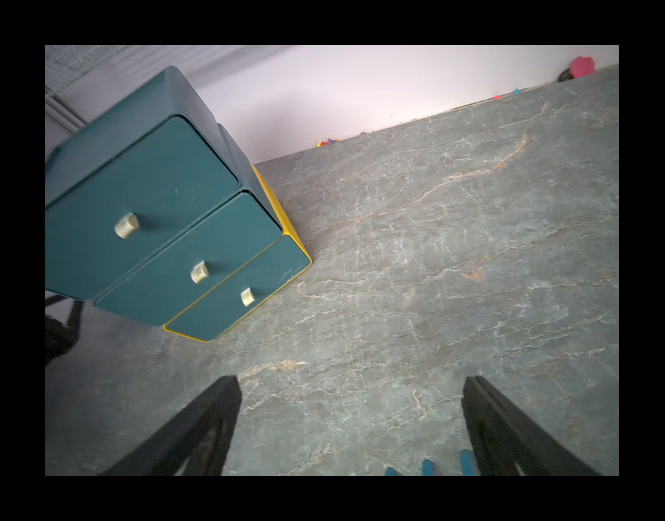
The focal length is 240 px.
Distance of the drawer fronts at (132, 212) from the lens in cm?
Approximately 20.2 centimeters
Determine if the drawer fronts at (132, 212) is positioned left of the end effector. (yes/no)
Yes
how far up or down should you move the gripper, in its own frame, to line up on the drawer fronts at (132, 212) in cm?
Up by 2.7 centimeters
